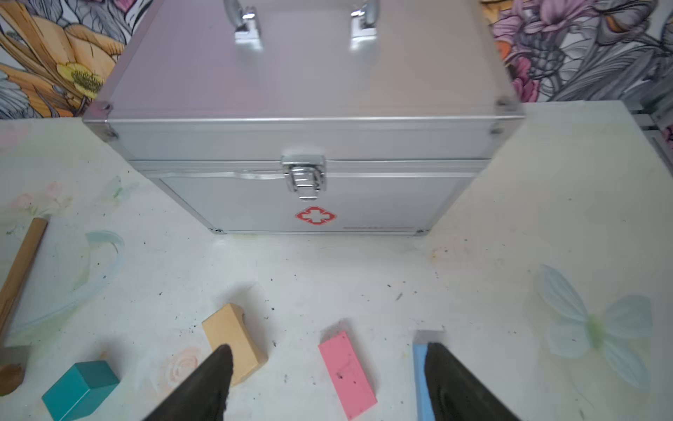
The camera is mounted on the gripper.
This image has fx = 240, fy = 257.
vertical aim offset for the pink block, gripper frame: down 4.7 in
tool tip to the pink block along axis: 2.7 in
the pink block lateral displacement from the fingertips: right 0.7 in
